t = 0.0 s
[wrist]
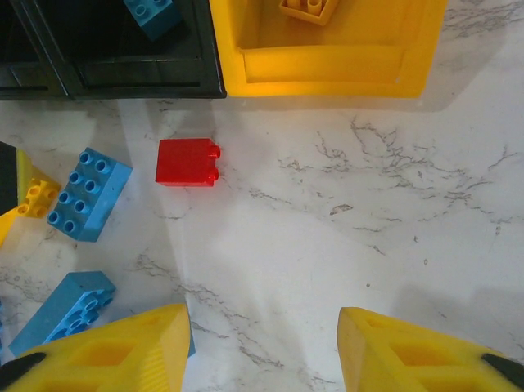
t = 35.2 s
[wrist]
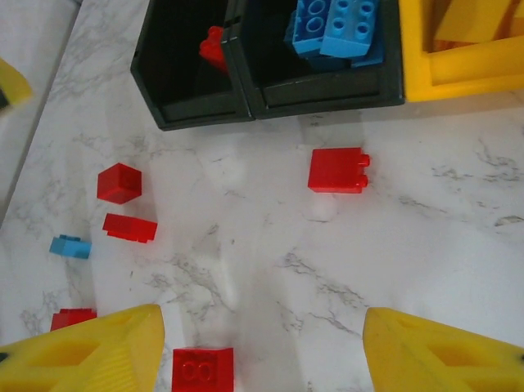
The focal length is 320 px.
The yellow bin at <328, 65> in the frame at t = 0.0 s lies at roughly 0.190 meters from the camera.
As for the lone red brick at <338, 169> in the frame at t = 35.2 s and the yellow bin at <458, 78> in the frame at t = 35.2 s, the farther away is the lone red brick.
